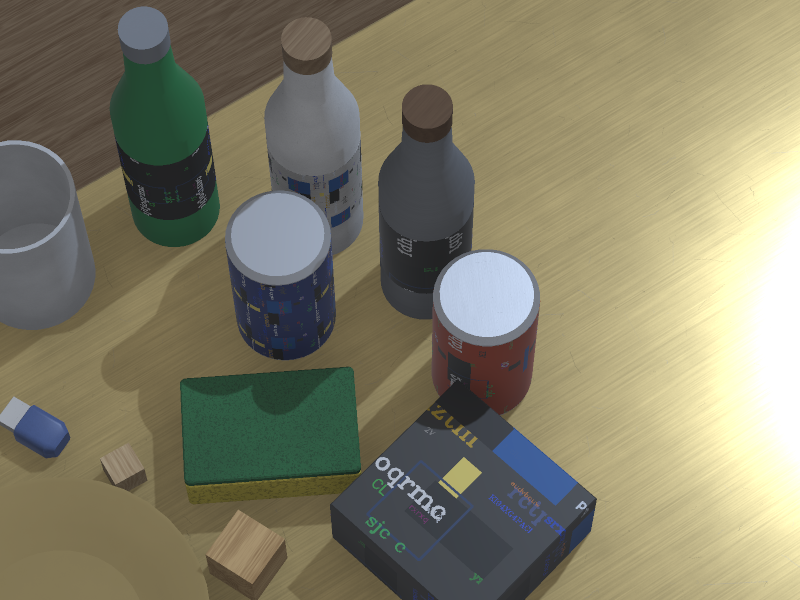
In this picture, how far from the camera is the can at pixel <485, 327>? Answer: 1.52m.
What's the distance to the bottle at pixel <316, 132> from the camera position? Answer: 1.54m.
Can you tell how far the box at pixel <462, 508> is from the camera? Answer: 1.54m.
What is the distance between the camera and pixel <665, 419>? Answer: 1.63m.
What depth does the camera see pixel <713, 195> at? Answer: 1.70m.
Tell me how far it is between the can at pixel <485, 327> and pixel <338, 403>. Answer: 0.12m.
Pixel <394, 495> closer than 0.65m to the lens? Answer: No.
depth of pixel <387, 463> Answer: 1.55m.
